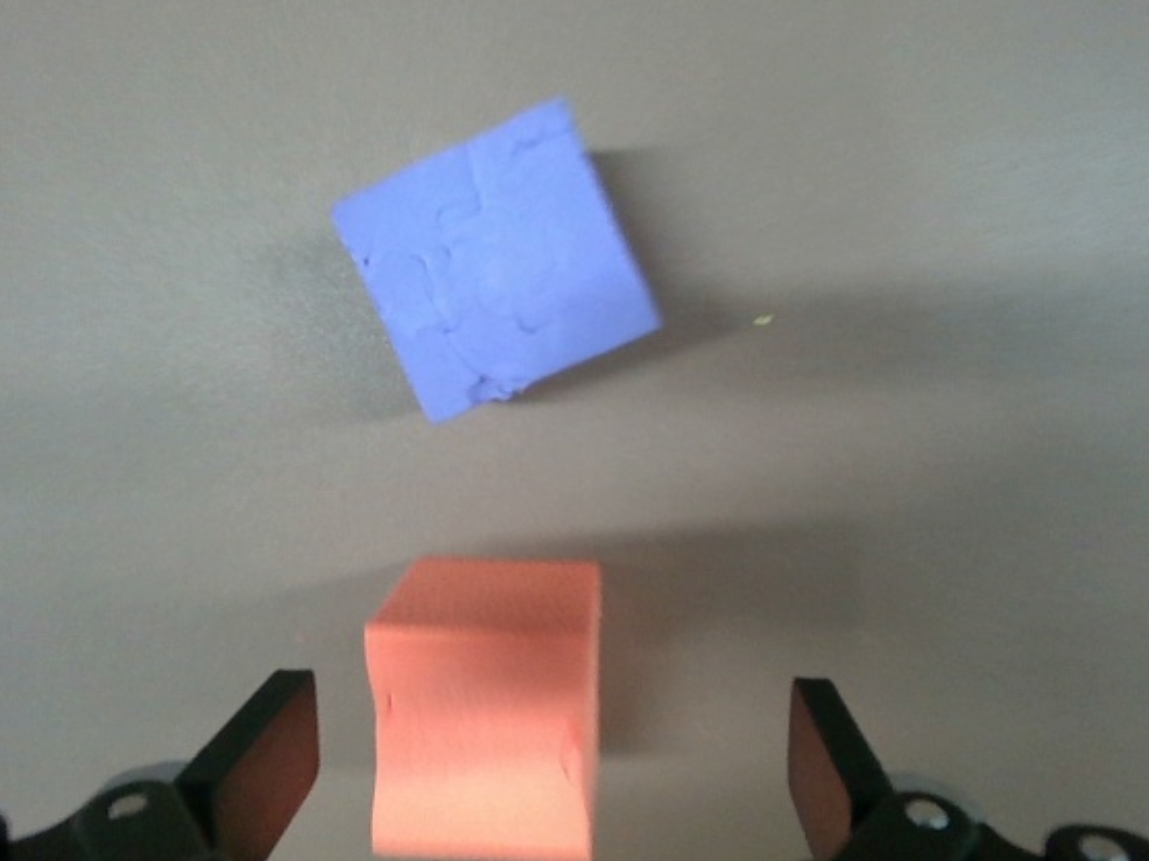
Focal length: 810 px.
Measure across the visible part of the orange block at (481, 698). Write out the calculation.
Real size ~ 8.4 cm
Edge pixels: (479, 860), (484, 560)
Apparent size = sqrt((484 - 479)**2 + (860 - 560)**2) = 300 px
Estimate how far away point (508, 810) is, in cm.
20.0
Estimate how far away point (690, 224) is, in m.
0.245
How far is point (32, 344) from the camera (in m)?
0.252
